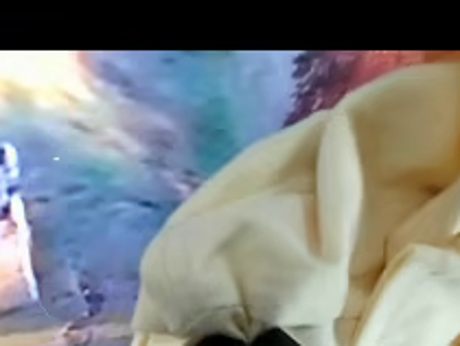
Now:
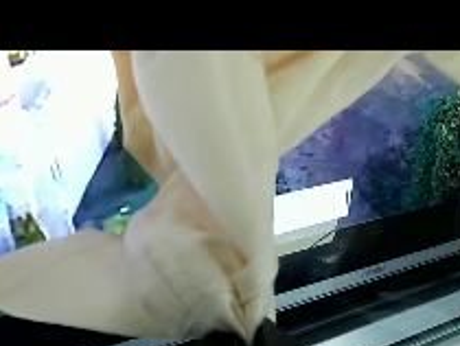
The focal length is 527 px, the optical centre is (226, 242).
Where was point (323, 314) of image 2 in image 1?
out of view
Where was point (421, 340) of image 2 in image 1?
out of view
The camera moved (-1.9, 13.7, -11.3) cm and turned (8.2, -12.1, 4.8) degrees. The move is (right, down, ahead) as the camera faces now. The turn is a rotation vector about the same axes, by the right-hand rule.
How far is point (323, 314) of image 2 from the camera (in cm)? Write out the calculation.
In image 1: out of view, so can't triangulate
Estimated depth ≈ 34.8 cm
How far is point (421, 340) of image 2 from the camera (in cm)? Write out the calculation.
In image 1: out of view, so can't triangulate
Estimated depth ≈ 39.7 cm
